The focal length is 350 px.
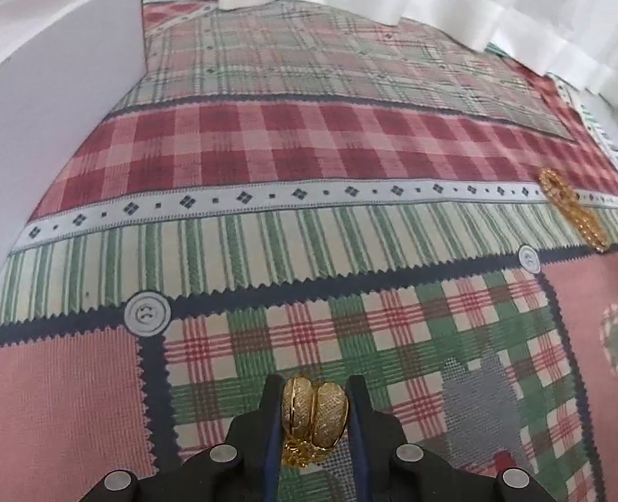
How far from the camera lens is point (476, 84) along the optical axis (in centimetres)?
35.1

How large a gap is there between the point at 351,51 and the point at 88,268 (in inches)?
12.59

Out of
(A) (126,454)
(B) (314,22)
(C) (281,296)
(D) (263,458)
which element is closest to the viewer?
(D) (263,458)

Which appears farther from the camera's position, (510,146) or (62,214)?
(510,146)

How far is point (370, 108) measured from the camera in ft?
0.888

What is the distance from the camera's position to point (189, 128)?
8.65 inches

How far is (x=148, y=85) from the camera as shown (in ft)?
0.799

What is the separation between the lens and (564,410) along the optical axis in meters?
0.158

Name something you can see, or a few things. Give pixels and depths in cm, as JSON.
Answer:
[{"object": "patchwork cloth", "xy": [316, 160], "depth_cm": 22.3}]

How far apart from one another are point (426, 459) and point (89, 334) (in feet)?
0.491

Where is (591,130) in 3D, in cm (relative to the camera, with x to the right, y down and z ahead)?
(46.2, -22.0, 41.8)

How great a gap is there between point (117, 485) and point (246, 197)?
16.2 centimetres

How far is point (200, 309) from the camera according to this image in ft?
0.515

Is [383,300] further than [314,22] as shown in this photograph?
No

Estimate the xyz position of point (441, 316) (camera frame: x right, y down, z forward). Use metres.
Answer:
(0.072, 0.034, 0.178)

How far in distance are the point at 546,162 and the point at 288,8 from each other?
352 mm

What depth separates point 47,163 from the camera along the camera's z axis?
0.559ft

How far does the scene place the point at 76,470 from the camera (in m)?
0.104
